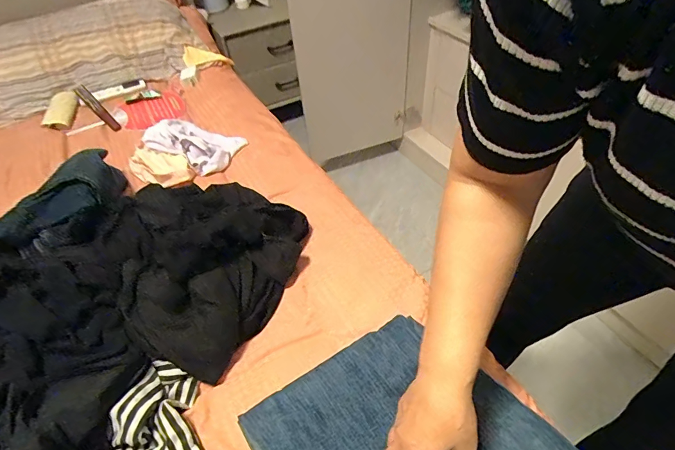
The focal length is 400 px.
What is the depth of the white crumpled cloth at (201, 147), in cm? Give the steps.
Edge pixels: (143, 134), (231, 160)
Actual size ~ 22.1 cm
Size in pixels = sqrt((231 - 143)**2 + (160 - 134)**2) = 92 px
Distance from the camera = focal length * actual size / size in pixels = 400 * 22.1 / 92 = 96.1 cm
